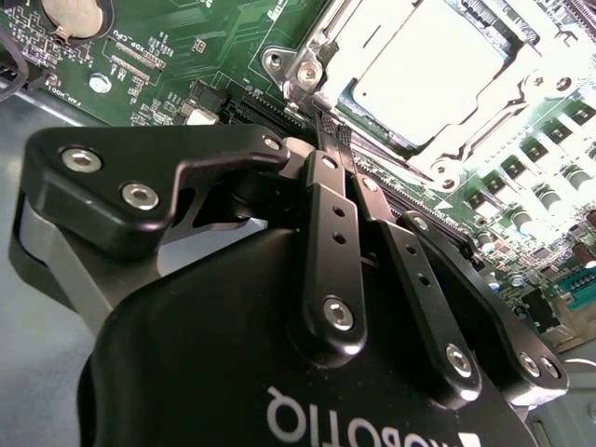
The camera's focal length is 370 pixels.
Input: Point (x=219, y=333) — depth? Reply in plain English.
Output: I'd say 6.5 cm.
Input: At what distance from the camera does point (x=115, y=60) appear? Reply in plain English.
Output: Its depth is about 13.9 cm.
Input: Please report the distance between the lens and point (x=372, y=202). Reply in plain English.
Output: Maybe 12.4 cm.
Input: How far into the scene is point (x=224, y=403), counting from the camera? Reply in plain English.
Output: Approximately 5.6 cm.
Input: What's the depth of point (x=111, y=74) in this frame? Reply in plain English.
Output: The camera is 14.2 cm from point (x=111, y=74).
